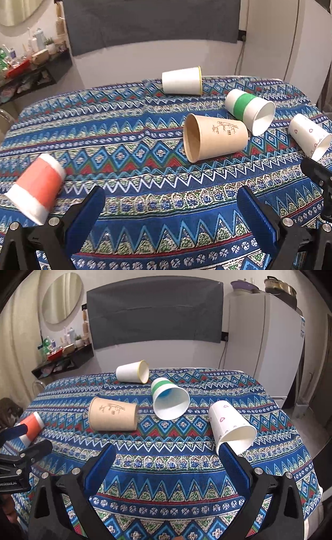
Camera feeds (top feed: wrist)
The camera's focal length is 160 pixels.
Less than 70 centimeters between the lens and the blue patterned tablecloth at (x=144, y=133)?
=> yes
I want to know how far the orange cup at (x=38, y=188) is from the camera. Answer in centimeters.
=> It's about 15.2 centimeters away.
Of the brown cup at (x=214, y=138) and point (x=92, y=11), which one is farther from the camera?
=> Looks like point (x=92, y=11).
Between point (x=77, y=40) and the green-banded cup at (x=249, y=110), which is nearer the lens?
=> The green-banded cup at (x=249, y=110) sits closer.
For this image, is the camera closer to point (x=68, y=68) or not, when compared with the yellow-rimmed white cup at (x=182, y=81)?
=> no
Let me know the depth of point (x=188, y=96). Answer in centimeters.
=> Around 39.1 centimeters.
